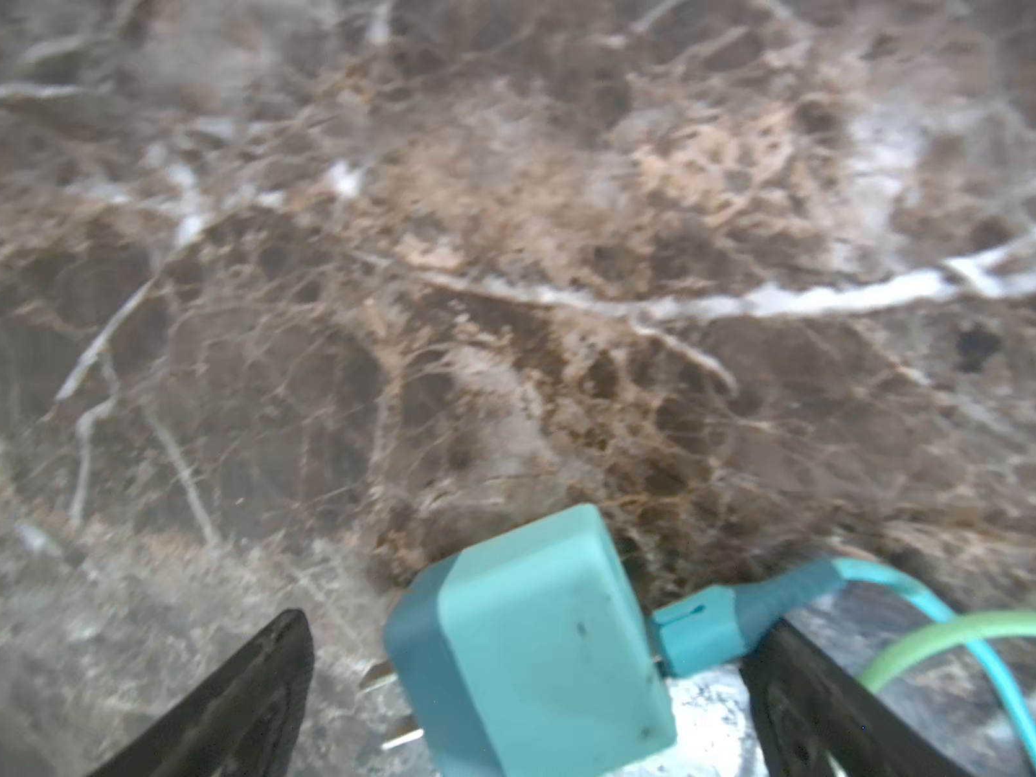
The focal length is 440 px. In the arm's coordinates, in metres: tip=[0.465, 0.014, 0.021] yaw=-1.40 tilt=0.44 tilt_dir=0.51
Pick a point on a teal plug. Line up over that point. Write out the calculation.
Teal plug: pixel (535, 646)
Spot straight below the gripper: (522, 640)
Offset right in the picture ≈ 0.004 m
Offset up in the picture ≈ 0.008 m
Picture right, in the arm's axes = (cos(yaw), sin(yaw)) = (cos(-1.40), sin(-1.40)) = (0.170, -0.985)
Picture up, in the arm's axes = (-sin(yaw), cos(yaw)) = (0.985, 0.170)
Move = offset right · picture right + offset up · picture up = 0.004 · (0.170, -0.985) + 0.008 · (0.985, 0.170) = (0.009, -0.003) m
Goal = tip + move = (0.465, 0.014) + (0.009, -0.003) = (0.474, 0.011) m
Length of the move = √(0.009² + (-0.003)²) = 0.009 m
Lined up before moving (within 0.02 m)? 0.009 < 0.02, so yes
